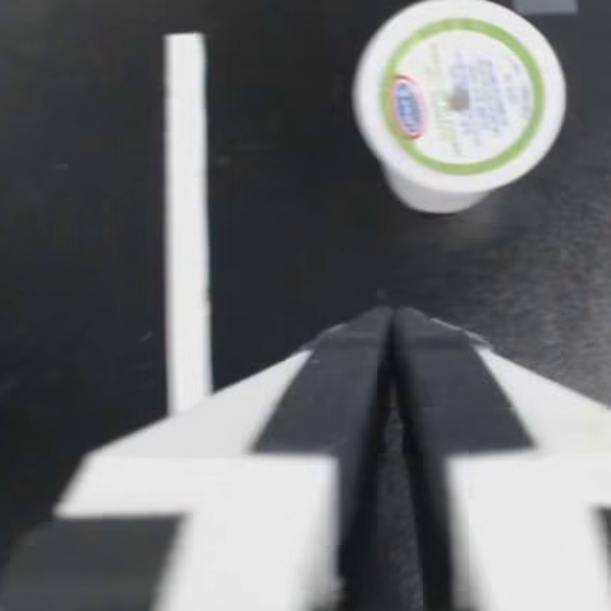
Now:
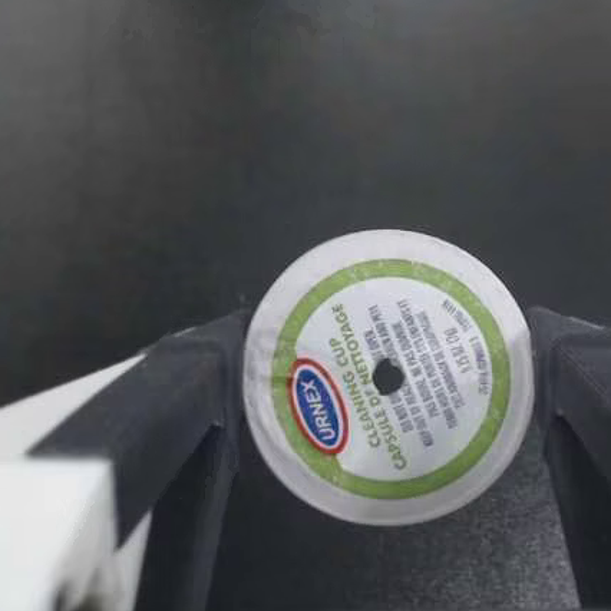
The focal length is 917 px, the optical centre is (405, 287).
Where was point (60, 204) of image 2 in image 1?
out of view
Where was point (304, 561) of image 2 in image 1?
[358, 270]
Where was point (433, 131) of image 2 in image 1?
out of view
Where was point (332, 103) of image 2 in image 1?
out of view
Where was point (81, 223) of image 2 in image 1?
out of view
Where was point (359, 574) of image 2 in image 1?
[419, 285]
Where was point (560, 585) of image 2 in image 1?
out of view
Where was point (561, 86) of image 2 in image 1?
out of view
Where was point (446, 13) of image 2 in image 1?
out of view
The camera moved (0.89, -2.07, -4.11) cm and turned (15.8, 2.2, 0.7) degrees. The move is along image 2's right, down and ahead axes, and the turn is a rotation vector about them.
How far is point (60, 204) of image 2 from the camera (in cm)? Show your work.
In image 1: out of view, so can't triangulate
Depth by eye ≈ 32.4 cm
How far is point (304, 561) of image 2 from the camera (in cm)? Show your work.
In image 1: (358, 270)
Lens distortion: small
Corrected for the turn = (358, 270) rotated by (-15.8, -2.2, -0.7) degrees = (322, 529)
Disparity in y = 529 − 561 = -32 px
Pixels from centre = 529 − 287 = 242 px
Depth = (focal length × move down − pixels from centre × move ahead) ÷ disparity = (917 × (-2.07) − 242 × (-4.11)) ÷ (-32) = (-1898.19 − (-994.62)) ÷ (-32) = -903.57 ÷ (-32) = 28.2 cm
